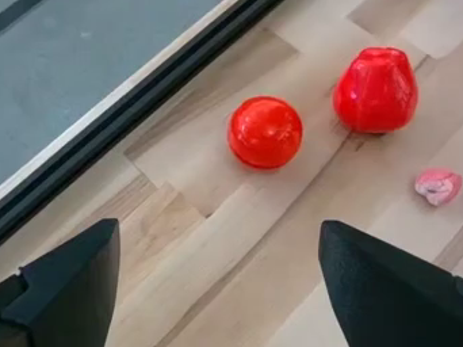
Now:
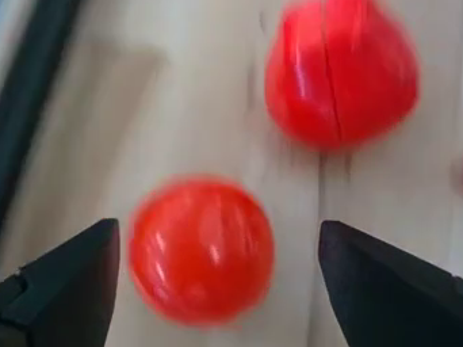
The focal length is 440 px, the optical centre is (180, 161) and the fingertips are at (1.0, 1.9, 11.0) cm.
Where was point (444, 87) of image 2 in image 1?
[435, 133]
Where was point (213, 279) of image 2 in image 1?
[263, 142]
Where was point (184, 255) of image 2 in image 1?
[256, 126]
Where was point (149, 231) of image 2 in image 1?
[246, 110]
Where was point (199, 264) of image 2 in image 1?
[261, 132]
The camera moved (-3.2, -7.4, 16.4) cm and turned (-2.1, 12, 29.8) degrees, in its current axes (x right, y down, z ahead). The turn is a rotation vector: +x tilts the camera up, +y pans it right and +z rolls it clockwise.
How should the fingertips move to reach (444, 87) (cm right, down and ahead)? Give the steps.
In image 1: (435, 133)
Lens distortion: small
With the camera's turn undone = (435, 133) rotated by (2.1, -12, -29.8) degrees = (282, 29)
Disparity in x = 282 - 444 = -162 px
Pixels from centre = 282 - 180 = 102 px
Depth = (focal length · move right - pixels from centre · move ahead) / disparity = (440 · (-3.2) - 102 · 16.4) / (-162) = (-1408 - 1672.8) / (-162) = -3080.8 / (-162) = 19.0 cm
Right of the camera = (x - centre x) · depth / focal length = (444 - 180) · 19.0 / 440 = 11.4 cm
Down from the camera = (y - centre y) · depth / focal length = (87 - 161) · 19.0 / 440 = -3.2 cm
Offset = (right, down, depth) - fingertips = (11.4, -3.2, 19.0) - (1.0, 1.9, 11.0) = (10.4, -5.1, 8.0) cm
Between the fingers? no
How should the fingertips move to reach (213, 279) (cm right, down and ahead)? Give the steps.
In image 1: (263, 142)
Lens distortion: small
With the camera's turn undone = (263, 142) rotated by (2.1, -12, -29.8) degrees = (150, 112)
Disparity in y = 112 - 279 = -167 px
Pixels from centre = 112 - 161 = -49 px
Depth = (focal length · move down - pixels from centre · move ahead) / disparity = (440 · (-7.4) - (-49) · 16.4) / (-167) = (-3256 - (-803.6)) / (-167) = -2452.4 / (-167) = 14.7 cm
Right of the camera = (x - centre x) · depth / focal length = (213 - 180) · 14.7 / 440 = 1.1 cm
Down from the camera = (y - centre y) · depth / focal length = (279 - 161) · 14.7 / 440 = 3.9 cm
Offset = (right, down, depth) - fingertips = (1.1, 3.9, 14.7) - (1.0, 1.9, 11.0) = (0.1, 2.0, 3.7) cm
Between the fingers? no
